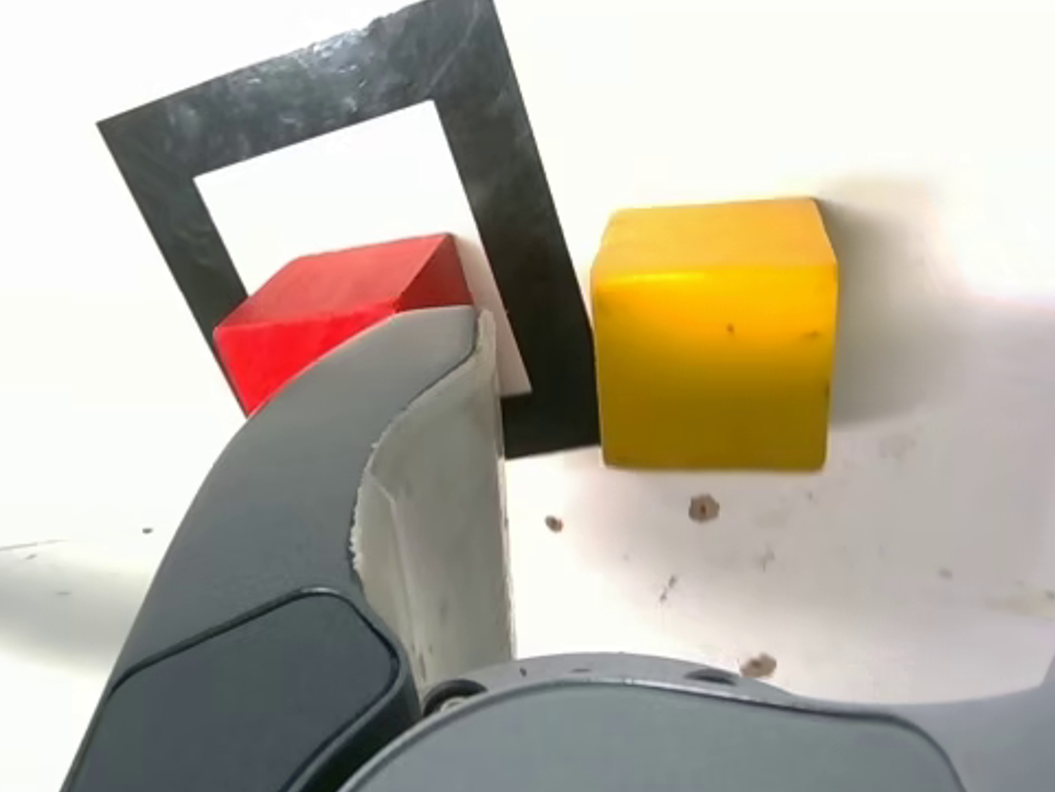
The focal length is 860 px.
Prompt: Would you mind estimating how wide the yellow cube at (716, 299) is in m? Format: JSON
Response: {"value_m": 0.039}

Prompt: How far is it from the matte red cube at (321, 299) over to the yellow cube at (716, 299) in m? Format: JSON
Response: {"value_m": 0.076}

